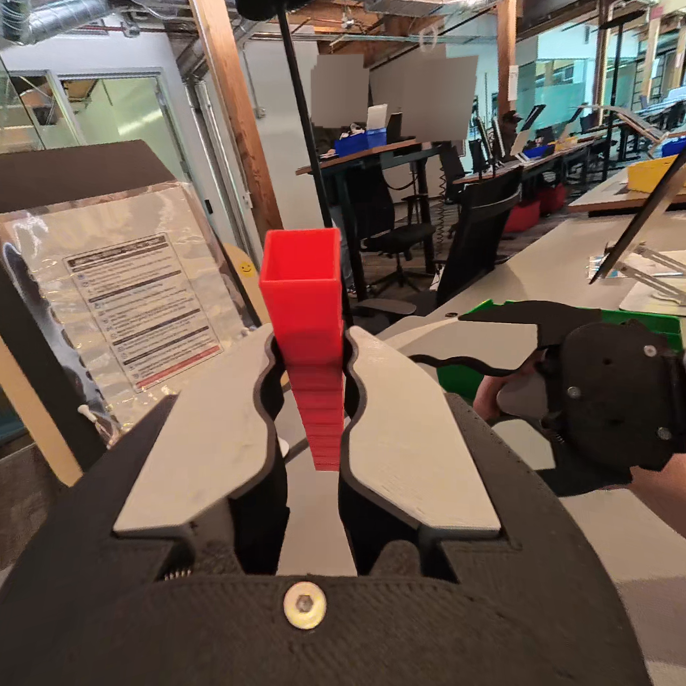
The stand at x=679, y=294 has a depth from the camera of 84 centimeters.
The laminated sheet at x=119, y=296 has a depth from the camera of 43 centimeters.
The surface at x=654, y=328 has a depth from the camera of 58 centimeters.
The pale table at x=561, y=250 has a depth from the camera of 139 centimeters.
The long red square tube at x=303, y=310 has a depth from the camera of 10 centimeters.
The surface at x=532, y=591 has a depth from the camera of 6 centimeters.
The vector from the pale table at x=561, y=250 to the stand at x=679, y=294 has a length of 60 centimeters.
Relative to the camera, the surface at x=203, y=335 sits at a depth of 49 centimeters.
